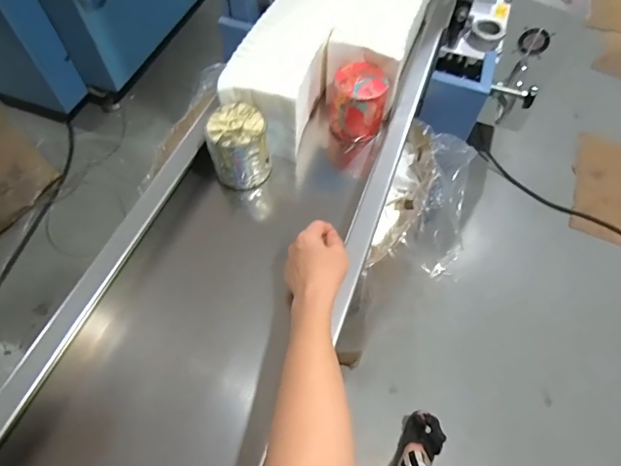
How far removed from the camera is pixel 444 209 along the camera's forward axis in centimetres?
87.6

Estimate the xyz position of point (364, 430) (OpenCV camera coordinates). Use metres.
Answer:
(0.166, 0.612, 1.264)

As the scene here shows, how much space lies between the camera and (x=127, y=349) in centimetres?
52.1

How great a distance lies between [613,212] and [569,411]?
0.857 m

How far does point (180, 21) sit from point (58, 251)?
1101 millimetres

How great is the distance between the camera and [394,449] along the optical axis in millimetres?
1228

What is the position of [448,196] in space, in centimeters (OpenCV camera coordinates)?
(30.5, -8.1, 90.2)

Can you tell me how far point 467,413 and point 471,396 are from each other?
0.055m

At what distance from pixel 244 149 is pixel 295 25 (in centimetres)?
23.7

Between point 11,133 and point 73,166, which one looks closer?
point 11,133

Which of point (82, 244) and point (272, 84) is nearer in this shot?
point (272, 84)

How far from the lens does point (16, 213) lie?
1.452 m

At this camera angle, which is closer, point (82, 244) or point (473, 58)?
point (473, 58)

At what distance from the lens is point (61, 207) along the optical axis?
5.205ft

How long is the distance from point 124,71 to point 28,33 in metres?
0.336

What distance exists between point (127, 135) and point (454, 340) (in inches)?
63.67

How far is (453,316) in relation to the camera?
4.631ft

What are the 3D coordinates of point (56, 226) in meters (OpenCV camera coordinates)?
(-0.980, -0.026, 1.576)

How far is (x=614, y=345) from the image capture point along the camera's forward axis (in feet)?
4.413

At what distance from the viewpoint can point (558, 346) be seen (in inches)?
53.96

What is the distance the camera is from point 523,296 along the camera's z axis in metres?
1.440

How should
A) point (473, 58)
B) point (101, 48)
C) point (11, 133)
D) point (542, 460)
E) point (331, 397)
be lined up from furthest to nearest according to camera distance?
point (101, 48)
point (11, 133)
point (542, 460)
point (473, 58)
point (331, 397)

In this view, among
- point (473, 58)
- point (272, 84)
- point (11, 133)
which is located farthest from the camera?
point (11, 133)
